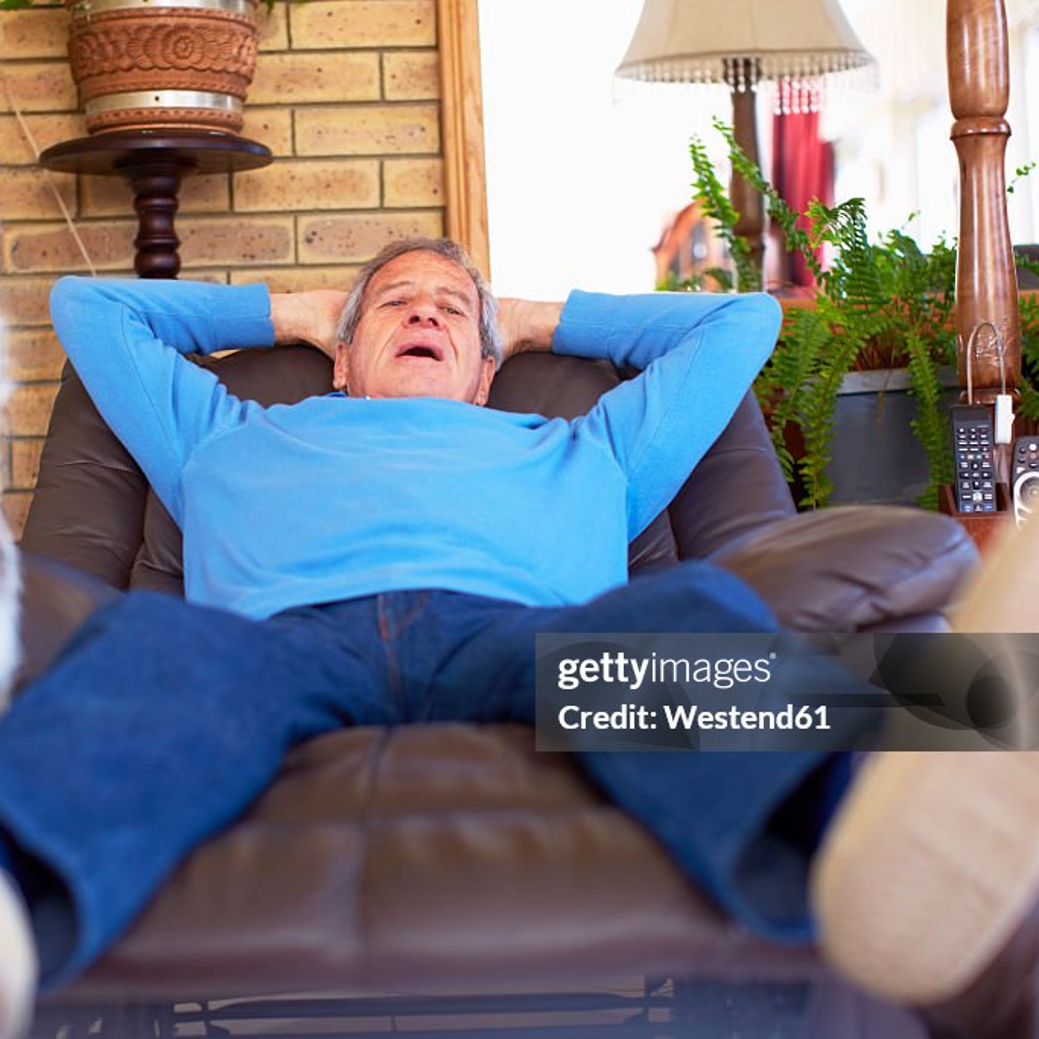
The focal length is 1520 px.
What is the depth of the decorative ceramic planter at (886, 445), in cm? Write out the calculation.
Opposite edges: (892, 369), (892, 503)
Physical size ~ 22.5 cm
Size in the image = 503 - 369 = 134 px
Distance from the camera = focal length * physical size / size in the image = 1520 * 22.5 / 134 = 255.2 cm
